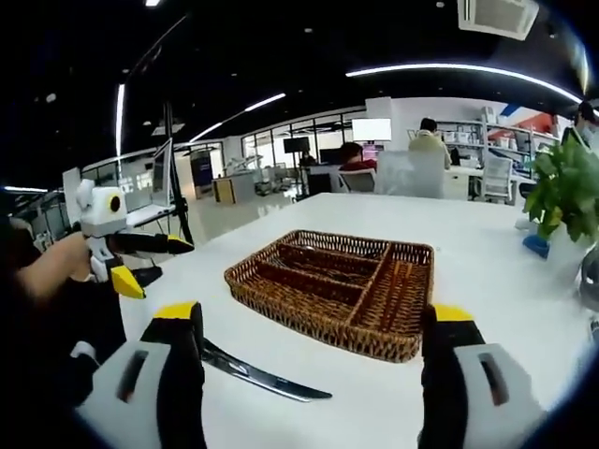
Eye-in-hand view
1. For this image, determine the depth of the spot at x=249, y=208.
Roughly 425.0 cm from the viewpoint.
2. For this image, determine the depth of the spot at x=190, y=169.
Roughly 520.8 cm from the viewpoint.
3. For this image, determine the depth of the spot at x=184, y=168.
Roughly 508.1 cm from the viewpoint.
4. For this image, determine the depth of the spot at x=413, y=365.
Roughly 17.4 cm from the viewpoint.
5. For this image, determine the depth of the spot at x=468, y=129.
Roughly 311.2 cm from the viewpoint.
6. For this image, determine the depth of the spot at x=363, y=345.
Roughly 20.2 cm from the viewpoint.
